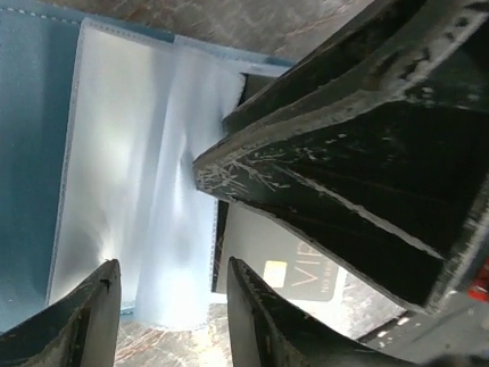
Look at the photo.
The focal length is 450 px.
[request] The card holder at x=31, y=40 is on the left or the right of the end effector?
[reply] left
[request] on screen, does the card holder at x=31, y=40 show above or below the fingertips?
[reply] above
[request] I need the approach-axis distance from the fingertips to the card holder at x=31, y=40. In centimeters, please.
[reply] 5.3 cm
